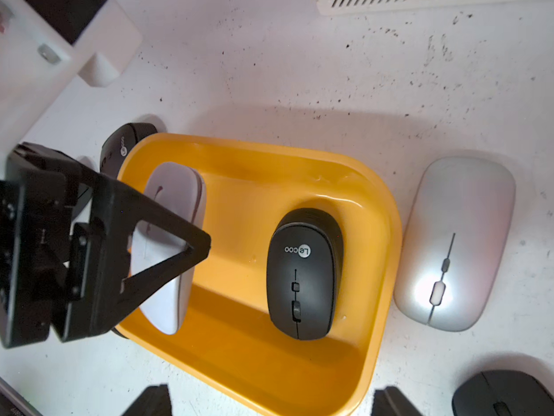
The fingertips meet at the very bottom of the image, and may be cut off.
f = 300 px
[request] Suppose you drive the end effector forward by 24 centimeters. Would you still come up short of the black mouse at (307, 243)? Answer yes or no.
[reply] No
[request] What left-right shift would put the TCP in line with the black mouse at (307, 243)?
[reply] Right 2.1 centimeters
